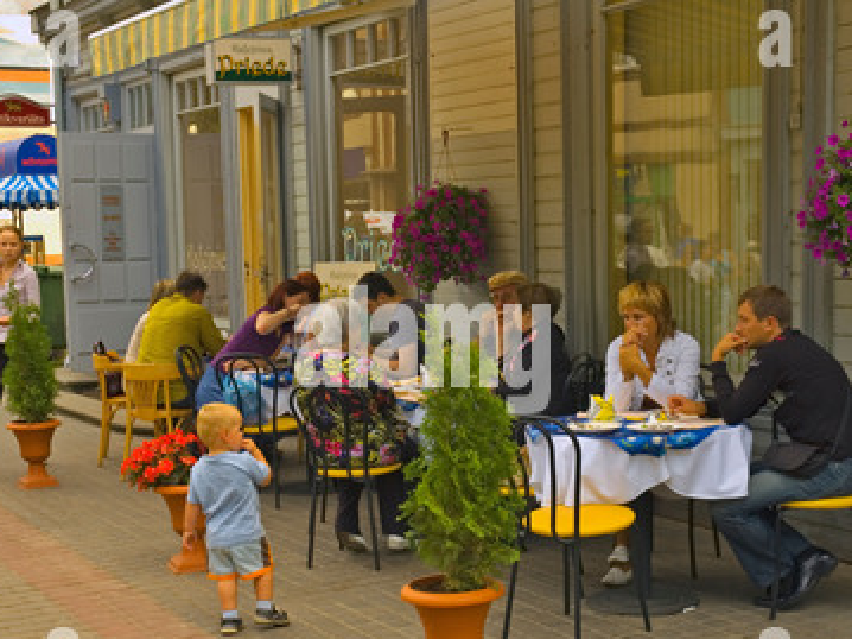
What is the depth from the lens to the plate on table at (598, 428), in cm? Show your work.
Opposite edges: (568, 427), (621, 427)
Real size parallel to the image plane: about 23.4 cm
Size in pixels = 621 - 568 = 53 px
Focal length: about 1470 px
Depth = focal length * real size / size in pixels = 1470 * 23.4 / 53 = 649.0 cm
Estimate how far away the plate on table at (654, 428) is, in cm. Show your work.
Opposite edges: (625, 428), (676, 427)
Real size parallel to the image plane: about 22.3 cm
Size in pixels = sqrt((676 - 625)^2 + (428 - 427)^2) = 51 px
Depth = focal length * real size / size in pixels = 1470 * 22.3 / 51 = 642.8 cm
